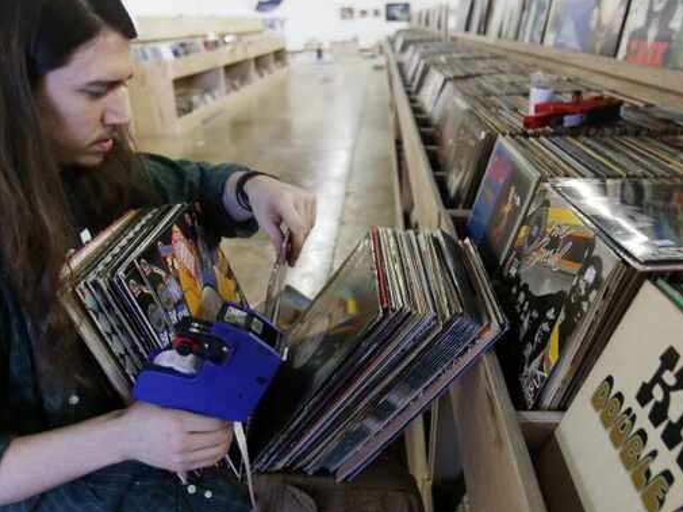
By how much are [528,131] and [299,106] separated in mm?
7756

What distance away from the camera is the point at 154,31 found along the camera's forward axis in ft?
24.7

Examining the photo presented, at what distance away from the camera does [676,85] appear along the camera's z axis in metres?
1.46

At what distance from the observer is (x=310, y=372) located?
0.83 metres

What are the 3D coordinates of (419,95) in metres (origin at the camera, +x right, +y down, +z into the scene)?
(0.49, -0.99, 3.45)

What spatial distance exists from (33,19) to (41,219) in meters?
0.27

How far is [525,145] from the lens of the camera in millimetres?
1198

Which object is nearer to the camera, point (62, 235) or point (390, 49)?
point (62, 235)

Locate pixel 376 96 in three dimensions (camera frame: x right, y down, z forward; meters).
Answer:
(0.62, -2.71, 9.57)

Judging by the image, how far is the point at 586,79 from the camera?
88.2 inches

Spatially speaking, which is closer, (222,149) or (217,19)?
(222,149)

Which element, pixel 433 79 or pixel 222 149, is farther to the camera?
pixel 222 149

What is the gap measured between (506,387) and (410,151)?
1768mm

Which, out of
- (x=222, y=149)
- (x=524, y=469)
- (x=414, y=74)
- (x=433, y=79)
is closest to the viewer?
(x=524, y=469)

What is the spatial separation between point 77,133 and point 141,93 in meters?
6.03

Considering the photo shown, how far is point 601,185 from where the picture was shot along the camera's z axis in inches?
35.2

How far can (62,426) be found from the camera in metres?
0.81

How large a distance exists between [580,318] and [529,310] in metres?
0.16

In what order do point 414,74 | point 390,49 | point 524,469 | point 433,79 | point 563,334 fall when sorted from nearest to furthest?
1. point 524,469
2. point 563,334
3. point 433,79
4. point 414,74
5. point 390,49

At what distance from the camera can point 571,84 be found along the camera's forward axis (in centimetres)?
189

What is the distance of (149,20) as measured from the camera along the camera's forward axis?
7346 millimetres

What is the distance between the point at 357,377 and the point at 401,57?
6366mm

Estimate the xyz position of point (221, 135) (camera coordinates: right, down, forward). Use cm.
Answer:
(-140, -140, 664)
